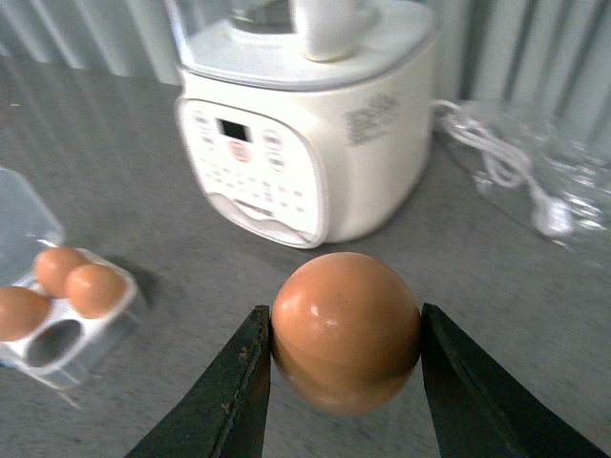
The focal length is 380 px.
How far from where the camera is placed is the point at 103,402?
0.289 meters

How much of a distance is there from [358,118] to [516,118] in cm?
24.7

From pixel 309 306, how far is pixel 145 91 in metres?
0.767

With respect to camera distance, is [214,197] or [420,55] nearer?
[420,55]

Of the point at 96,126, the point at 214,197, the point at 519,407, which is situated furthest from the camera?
the point at 96,126

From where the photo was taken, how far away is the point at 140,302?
334 mm

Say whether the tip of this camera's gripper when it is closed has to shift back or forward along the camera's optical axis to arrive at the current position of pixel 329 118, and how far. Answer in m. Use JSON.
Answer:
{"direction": "forward", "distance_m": 0.158}

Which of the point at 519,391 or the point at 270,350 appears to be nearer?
the point at 519,391

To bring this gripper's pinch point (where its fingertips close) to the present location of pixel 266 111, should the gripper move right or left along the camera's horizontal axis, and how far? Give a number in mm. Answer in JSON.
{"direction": "left", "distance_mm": 35}

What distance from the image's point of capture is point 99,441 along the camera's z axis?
268mm

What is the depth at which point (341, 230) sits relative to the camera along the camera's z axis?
327mm

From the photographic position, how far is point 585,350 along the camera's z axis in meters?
0.271

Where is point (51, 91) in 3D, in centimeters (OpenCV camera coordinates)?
(-54.6, -30.6, 80.5)

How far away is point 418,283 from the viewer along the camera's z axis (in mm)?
332

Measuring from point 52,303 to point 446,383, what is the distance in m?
0.334

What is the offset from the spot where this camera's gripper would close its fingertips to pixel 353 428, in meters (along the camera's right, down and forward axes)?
(0.024, 0.108, 0.153)

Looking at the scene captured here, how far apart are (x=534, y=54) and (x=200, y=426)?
47.9 centimetres

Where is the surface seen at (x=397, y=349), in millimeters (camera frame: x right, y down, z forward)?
(21, 27, 87)

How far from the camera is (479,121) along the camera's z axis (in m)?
0.432

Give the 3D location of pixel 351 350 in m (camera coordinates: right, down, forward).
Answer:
(0.010, 0.026, 0.084)

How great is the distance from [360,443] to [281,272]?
16.3 cm

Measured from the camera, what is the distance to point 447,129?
0.467 metres

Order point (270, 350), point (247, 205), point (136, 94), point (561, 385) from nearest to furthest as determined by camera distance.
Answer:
1. point (270, 350)
2. point (561, 385)
3. point (247, 205)
4. point (136, 94)

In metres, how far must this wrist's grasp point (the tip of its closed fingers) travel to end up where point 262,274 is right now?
0.267

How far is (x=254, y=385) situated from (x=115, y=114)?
0.715 meters

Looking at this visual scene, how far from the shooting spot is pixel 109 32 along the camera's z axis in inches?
27.12

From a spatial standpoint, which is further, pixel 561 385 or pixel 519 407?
pixel 561 385
